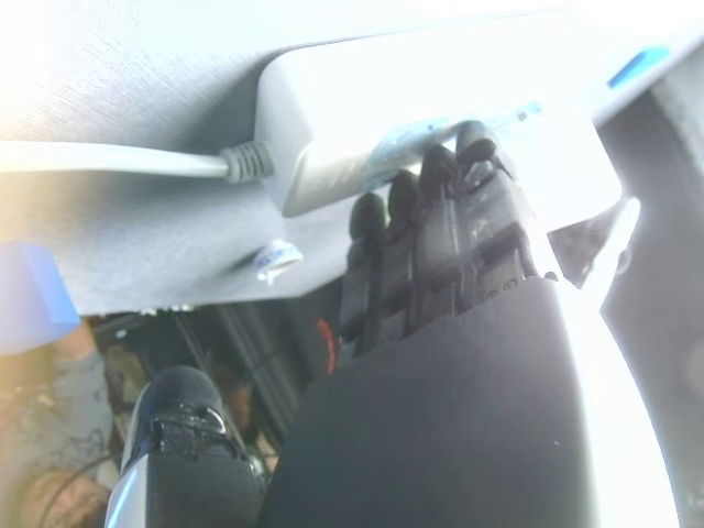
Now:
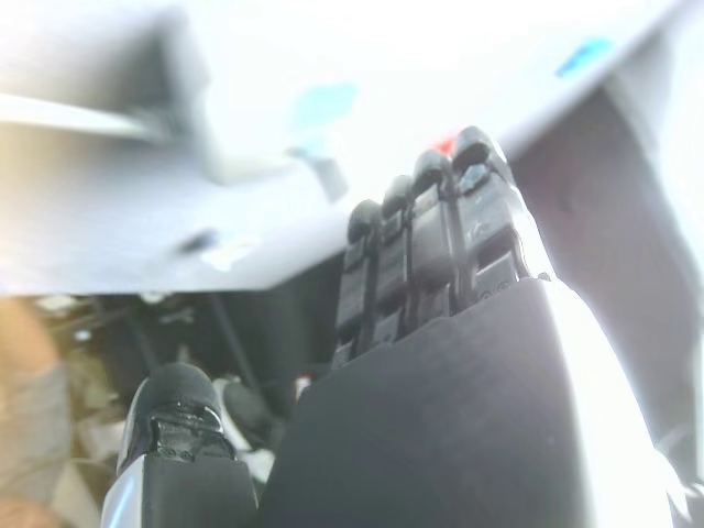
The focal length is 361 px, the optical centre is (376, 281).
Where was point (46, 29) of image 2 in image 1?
[146, 82]
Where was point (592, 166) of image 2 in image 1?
[637, 173]
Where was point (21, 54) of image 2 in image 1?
[119, 107]
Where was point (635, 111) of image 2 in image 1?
[686, 116]
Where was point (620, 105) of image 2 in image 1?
[670, 109]
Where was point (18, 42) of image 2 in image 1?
[117, 96]
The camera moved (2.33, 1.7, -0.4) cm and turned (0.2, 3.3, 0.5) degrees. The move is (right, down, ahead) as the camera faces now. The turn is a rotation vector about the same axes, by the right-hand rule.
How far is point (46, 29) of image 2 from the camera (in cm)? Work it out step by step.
In image 1: (146, 82)
Lens distortion: too large to triangulate
Depth by eye ≈ 9.3 cm
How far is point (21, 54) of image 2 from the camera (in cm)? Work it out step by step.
In image 1: (119, 107)
Lens distortion: too large to triangulate
Depth by eye ≈ 9.6 cm
